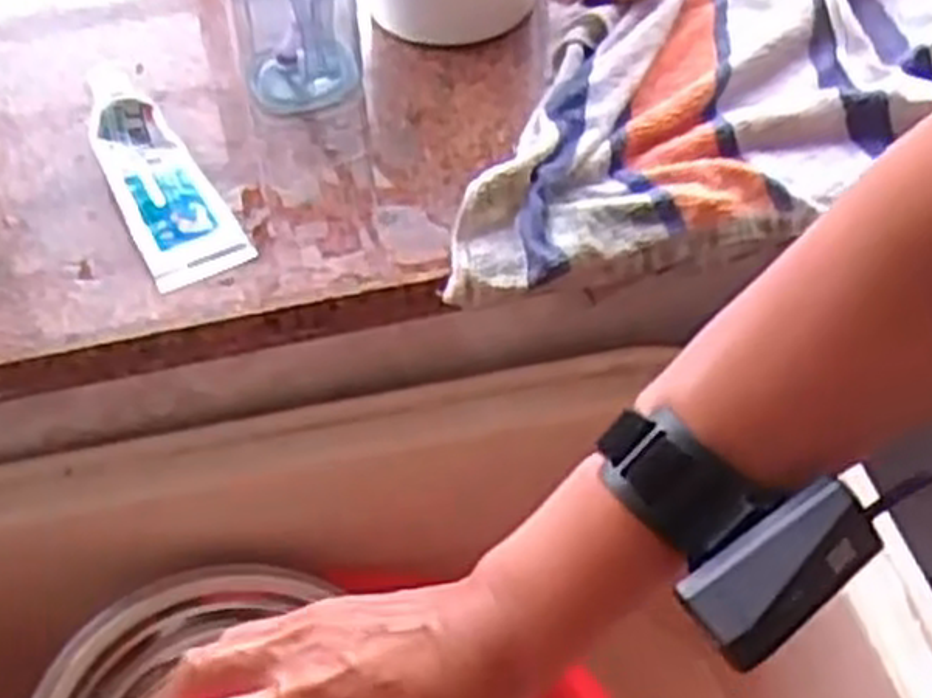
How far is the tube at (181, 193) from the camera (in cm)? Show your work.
Edge pixels: (103, 65), (213, 277)
True size ≈ 13.6 cm
Apparent size = √((213 - 103)² + (277 - 65)²) = 239 px
Focal length ≈ 1150 px
Depth = focal length × true size / apparent size = 1150 × 13.6 / 239 = 65.4 cm
